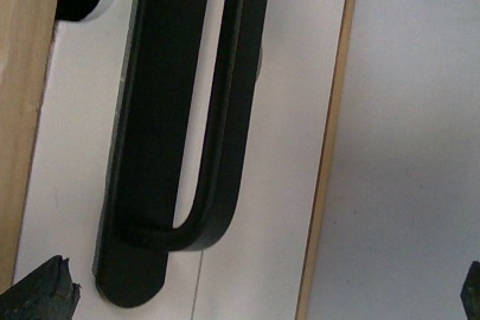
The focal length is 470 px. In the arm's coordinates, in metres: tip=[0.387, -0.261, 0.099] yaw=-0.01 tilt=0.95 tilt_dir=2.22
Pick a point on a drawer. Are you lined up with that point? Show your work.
Drawer: pixel (81, 168)
Where the gripper would land, going straight down: (465, 275)
Offset right in the picture ≈ -0.054 m
Offset up in the picture ≈ 0.027 m
Picture right, in the arm's axes = (cos(yaw), sin(yaw)) = (cos(-0.01), sin(-0.01)) = (1.000, -0.010)
Picture up, in the arm's axes = (-sin(yaw), cos(yaw)) = (0.010, 1.000)
Move = offset right × picture right + offset up × picture up = -0.054 × (1.000, -0.010) + 0.027 × (0.010, 1.000) = (-0.054, 0.028) m
Goal = tip + move = (0.387, -0.261) + (-0.054, 0.028) = (0.333, -0.233) m
Length of the move = √((-0.054)² + 0.028²) = 0.061 m
Lined up (within 0.02 m)? 0.061 ≥ 0.02, so no
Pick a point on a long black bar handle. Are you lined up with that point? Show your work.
Long black bar handle: pixel (184, 74)
Where the gripper would land, going straight down: (465, 275)
Offset right in the picture ≈ -0.043 m
Offset up in the picture ≈ 0.063 m
Picture right, in the arm's axes = (cos(yaw), sin(yaw)) = (cos(-0.01), sin(-0.01)) = (1.000, -0.010)
Picture up, in the arm's axes = (-sin(yaw), cos(yaw)) = (0.010, 1.000)
Move = offset right × picture right + offset up × picture up = -0.043 × (1.000, -0.010) + 0.063 × (0.010, 1.000) = (-0.042, 0.063) m
Goal = tip + move = (0.387, -0.261) + (-0.042, 0.063) = (0.345, -0.198) m
Length of the move = √((-0.042)² + 0.063²) = 0.076 m
Lined up (within 0.02 m)? 0.076 ≥ 0.02, so no
